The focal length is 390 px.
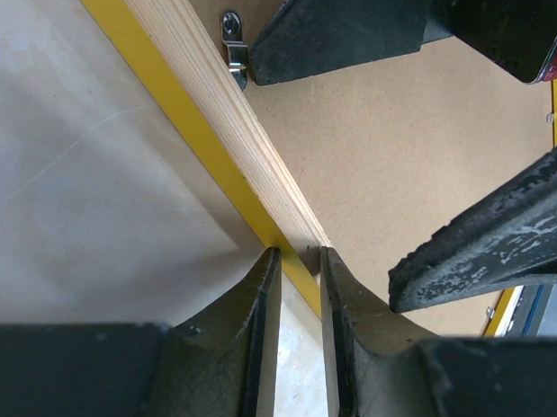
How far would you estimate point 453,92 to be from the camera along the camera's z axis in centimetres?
22.3

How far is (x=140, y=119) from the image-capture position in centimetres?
11.3

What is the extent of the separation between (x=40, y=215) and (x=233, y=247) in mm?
63

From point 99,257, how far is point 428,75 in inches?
7.09

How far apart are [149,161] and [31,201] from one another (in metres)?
0.032

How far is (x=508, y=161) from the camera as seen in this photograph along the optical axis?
0.302 m

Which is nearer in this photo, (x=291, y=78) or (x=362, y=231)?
(x=291, y=78)

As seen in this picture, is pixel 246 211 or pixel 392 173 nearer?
pixel 246 211

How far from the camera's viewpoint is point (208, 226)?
135 mm

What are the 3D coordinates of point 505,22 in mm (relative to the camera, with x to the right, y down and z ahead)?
(72, -59, 117)

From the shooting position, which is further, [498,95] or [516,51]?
[498,95]

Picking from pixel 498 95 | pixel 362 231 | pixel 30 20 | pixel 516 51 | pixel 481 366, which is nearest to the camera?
pixel 481 366

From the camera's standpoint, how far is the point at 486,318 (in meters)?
0.350

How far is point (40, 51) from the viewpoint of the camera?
95mm

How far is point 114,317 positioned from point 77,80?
68 mm

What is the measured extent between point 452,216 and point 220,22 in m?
0.199

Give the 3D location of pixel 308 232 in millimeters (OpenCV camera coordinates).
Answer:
(11, 9, 144)

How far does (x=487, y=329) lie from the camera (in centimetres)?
35.1

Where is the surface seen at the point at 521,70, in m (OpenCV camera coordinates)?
(0.077, -0.044, 0.118)

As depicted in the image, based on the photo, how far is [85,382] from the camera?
0.105 ft

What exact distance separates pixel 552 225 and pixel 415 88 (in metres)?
0.149

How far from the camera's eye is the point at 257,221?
141mm

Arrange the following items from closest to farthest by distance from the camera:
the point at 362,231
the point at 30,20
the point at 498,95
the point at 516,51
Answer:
the point at 30,20
the point at 516,51
the point at 362,231
the point at 498,95
